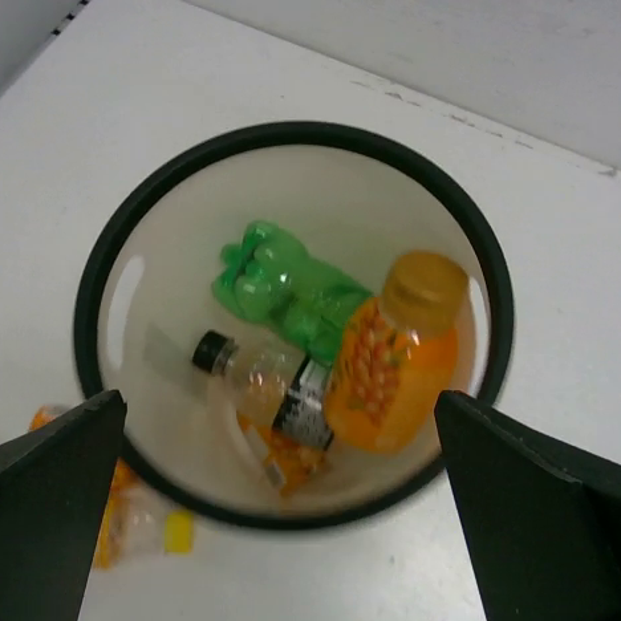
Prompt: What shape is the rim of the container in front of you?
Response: The container's rim is round.

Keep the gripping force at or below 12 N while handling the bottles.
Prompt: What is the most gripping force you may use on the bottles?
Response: I may use at most 12 N of gripping force.

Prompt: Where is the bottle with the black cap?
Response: Inside the round container

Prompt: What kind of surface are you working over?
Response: I'm working over a plain white surface.

Prompt: Looking down the gripper's axis, how far ahead of the tips is the bin seen at (292,130) in inches? Leave out the unit.
Response: 6.3

